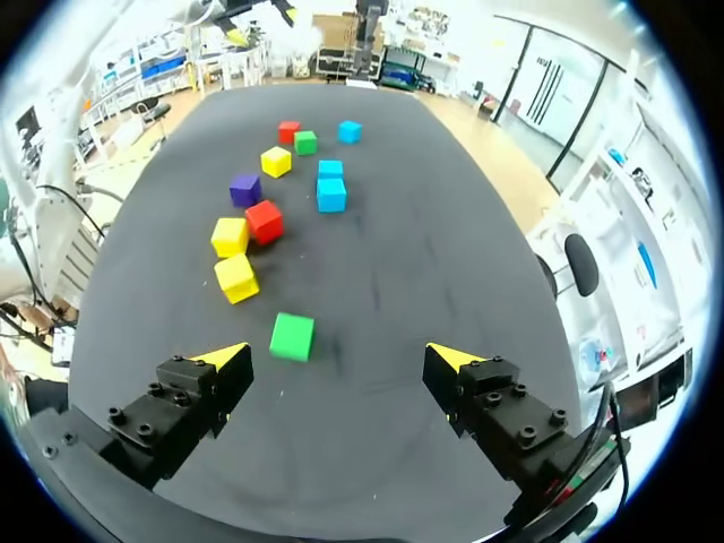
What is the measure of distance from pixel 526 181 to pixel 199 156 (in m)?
2.962

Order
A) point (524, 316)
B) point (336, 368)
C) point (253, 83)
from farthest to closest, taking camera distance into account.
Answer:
point (253, 83), point (524, 316), point (336, 368)

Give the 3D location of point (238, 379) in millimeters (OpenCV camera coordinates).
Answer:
(-45, 48, 84)

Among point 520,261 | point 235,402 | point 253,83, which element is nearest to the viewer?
point 235,402

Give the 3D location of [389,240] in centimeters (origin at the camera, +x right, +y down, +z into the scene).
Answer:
(5.0, -2.8, 27.7)

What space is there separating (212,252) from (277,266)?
0.080 metres

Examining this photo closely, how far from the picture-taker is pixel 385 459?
5.91 inches

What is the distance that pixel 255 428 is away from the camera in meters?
0.153

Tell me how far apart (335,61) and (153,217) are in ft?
12.285

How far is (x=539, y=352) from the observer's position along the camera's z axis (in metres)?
0.217

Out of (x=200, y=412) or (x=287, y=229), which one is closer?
(x=200, y=412)

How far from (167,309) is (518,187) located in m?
2.728

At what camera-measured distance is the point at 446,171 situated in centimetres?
38.6

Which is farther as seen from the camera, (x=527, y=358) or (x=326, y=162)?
(x=326, y=162)

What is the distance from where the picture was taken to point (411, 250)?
273 millimetres

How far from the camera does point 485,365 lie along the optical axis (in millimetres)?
70

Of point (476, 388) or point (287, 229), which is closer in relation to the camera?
point (476, 388)

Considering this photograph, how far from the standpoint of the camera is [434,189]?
0.347 meters

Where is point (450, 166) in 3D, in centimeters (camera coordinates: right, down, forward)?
(19.8, -18.6, 40.0)

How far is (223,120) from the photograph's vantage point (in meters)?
0.412

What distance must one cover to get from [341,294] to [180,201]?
0.262m

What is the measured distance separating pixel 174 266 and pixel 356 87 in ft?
2.371

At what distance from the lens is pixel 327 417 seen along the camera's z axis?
0.167m
